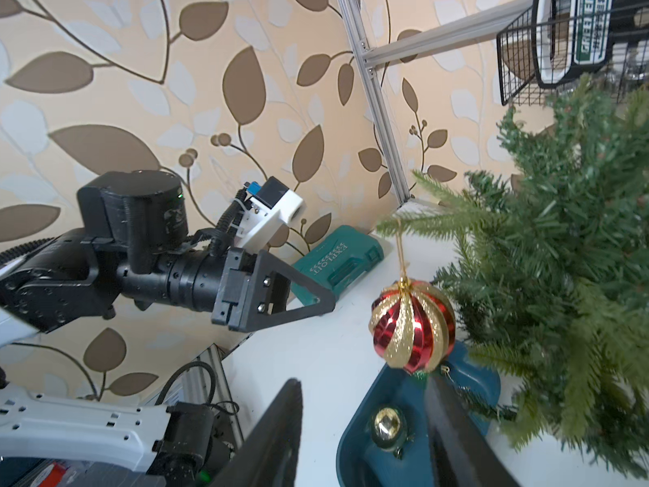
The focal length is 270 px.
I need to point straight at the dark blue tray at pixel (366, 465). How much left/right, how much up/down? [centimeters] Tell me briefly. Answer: 1.1 cm to the right and 39.3 cm down, roughly.
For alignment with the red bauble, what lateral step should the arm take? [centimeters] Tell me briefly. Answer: Around 4.4 cm to the right.
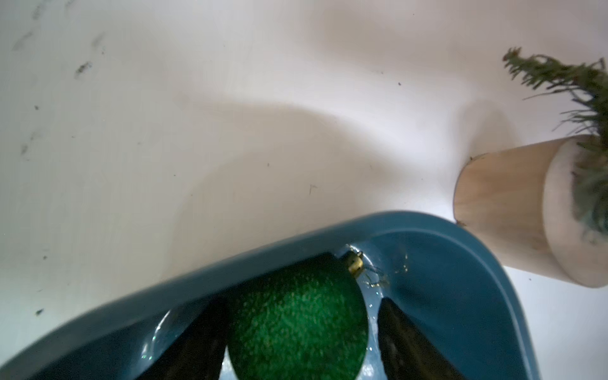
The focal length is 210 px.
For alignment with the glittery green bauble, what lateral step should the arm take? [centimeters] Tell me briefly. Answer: Around 0.2 cm to the left.
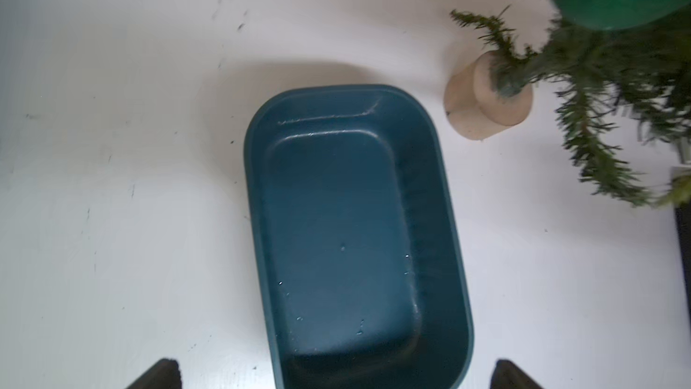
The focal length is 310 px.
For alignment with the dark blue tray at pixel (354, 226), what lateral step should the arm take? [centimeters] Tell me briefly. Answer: Around 1.8 cm to the right.
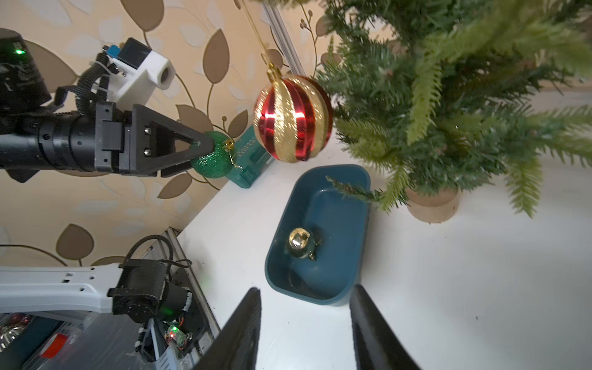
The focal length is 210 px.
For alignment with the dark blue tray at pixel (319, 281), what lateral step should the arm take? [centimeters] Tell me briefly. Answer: Around 3.1 cm to the right.
